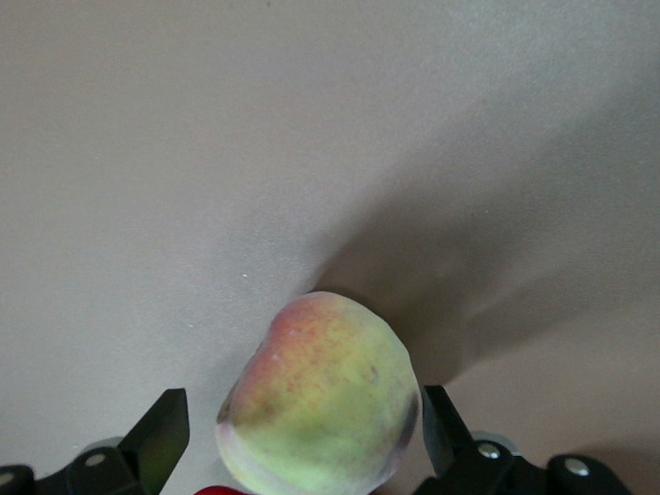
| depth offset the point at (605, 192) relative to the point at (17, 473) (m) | 0.043 |
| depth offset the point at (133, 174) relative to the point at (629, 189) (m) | 0.052 |
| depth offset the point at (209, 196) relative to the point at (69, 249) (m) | -0.030 |
